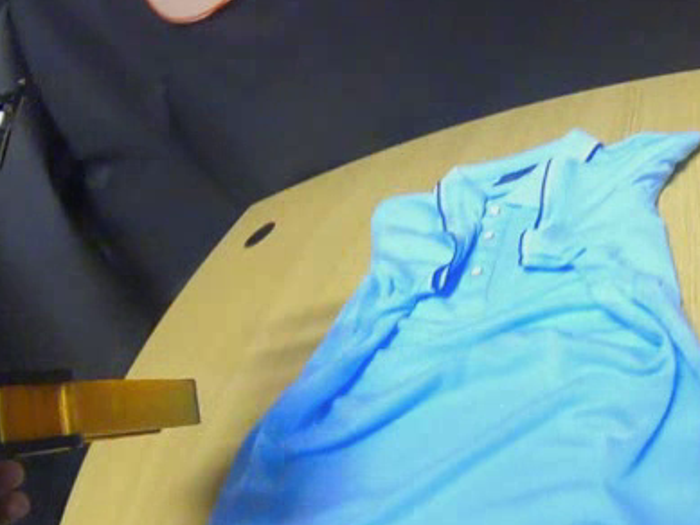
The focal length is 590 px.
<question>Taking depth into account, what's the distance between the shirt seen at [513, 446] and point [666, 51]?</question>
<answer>about 523 mm</answer>
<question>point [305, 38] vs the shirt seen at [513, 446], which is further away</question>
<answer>point [305, 38]</answer>
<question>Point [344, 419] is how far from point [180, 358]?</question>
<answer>about 365 mm</answer>
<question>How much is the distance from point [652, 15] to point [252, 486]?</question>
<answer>about 602 mm</answer>
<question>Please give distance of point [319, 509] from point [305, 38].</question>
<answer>about 634 mm</answer>
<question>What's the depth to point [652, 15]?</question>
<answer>about 510 mm</answer>
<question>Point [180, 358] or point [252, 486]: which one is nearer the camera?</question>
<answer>point [252, 486]</answer>
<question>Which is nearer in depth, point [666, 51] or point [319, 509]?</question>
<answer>point [319, 509]</answer>
